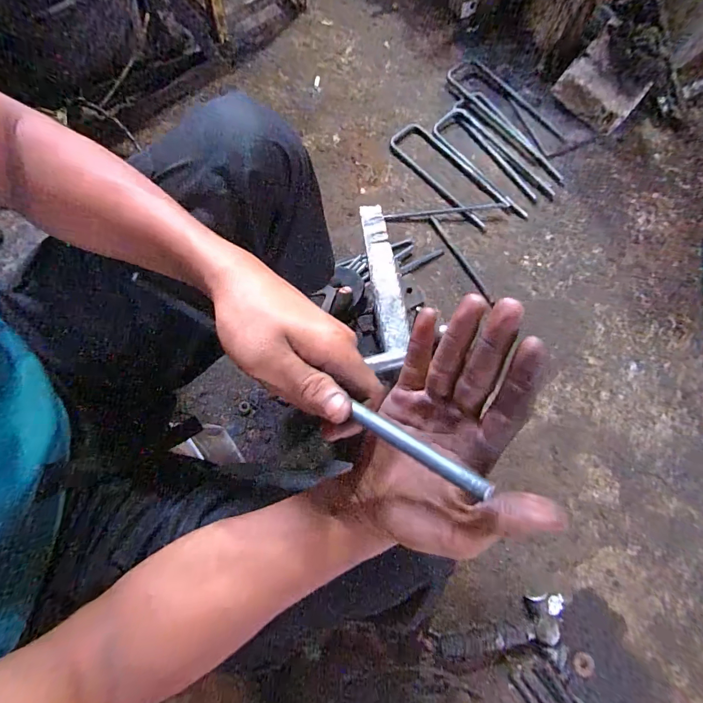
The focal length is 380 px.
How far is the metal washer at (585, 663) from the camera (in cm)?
72.7
